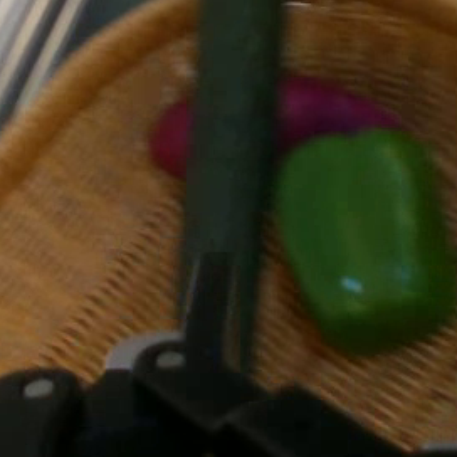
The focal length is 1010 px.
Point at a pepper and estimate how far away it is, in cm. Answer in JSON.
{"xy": [362, 222], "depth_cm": 39.9}
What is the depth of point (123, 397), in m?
0.129
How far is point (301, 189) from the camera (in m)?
0.411
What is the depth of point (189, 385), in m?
0.125
